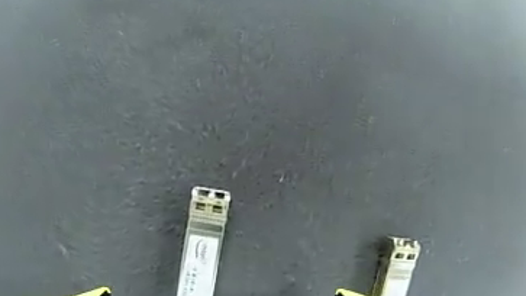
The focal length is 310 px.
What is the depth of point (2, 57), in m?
0.120
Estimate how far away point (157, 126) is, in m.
0.117
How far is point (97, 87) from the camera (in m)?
0.118
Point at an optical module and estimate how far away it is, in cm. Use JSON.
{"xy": [200, 279], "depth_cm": 10.8}
